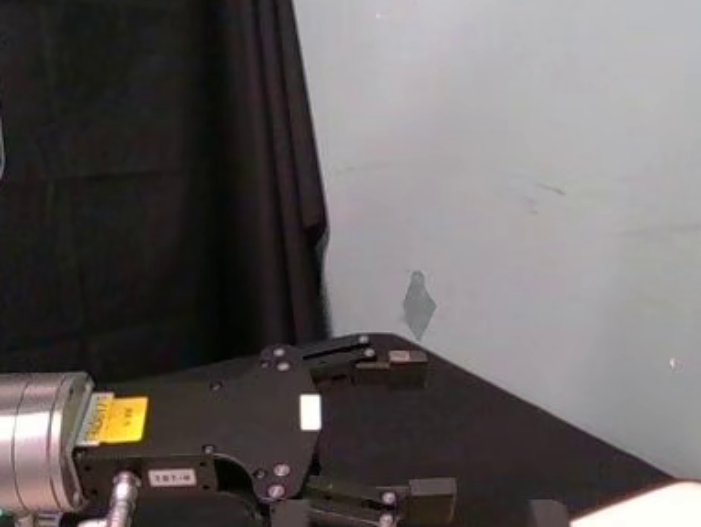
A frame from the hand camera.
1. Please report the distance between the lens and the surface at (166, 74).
Approx. 893 mm.
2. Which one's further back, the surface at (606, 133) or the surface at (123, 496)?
The surface at (606, 133).
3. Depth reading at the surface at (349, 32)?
Approx. 831 mm.
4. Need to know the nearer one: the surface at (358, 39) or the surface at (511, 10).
The surface at (511, 10).
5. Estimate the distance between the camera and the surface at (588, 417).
Approx. 554 mm.
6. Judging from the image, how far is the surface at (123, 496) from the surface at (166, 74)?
Approx. 705 mm.
